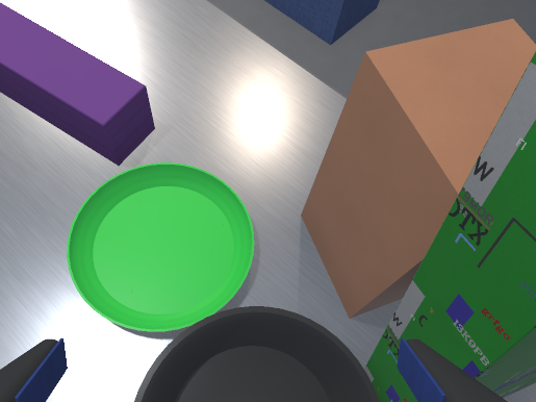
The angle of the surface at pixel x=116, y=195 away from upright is 54°.
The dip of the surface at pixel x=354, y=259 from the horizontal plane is 90°.
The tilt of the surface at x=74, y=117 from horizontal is 90°.
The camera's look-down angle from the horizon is 60°.
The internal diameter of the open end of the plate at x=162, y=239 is 5.1 inches.
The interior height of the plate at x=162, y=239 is 0.5 inches.
